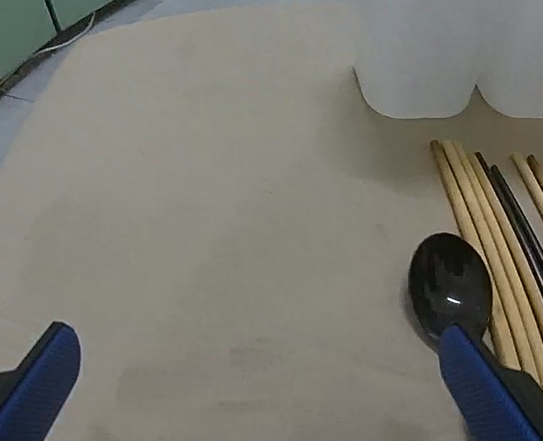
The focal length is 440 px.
Prompt: What depth does the camera see the spot at pixel column 351, row 437 at?
Response: ~13.1 cm

Prompt: Can you tell me which is farther away, the spot at pixel column 332, row 85 or the spot at pixel column 540, row 27?
Response: the spot at pixel column 332, row 85

Prompt: How far do you reckon the spot at pixel column 404, row 401 is from the spot at pixel column 540, row 27?
Response: ~18.0 cm

Prompt: What depth would a depth sensor at the camera report for the spot at pixel column 404, row 401?
Response: ~13.6 cm

Prompt: Tell me the distance from the viewpoint to the spot at pixel column 83, row 304.
Response: ~16.8 cm

Prompt: Estimate depth: the spot at pixel column 321, row 111.
Response: ~22.9 cm

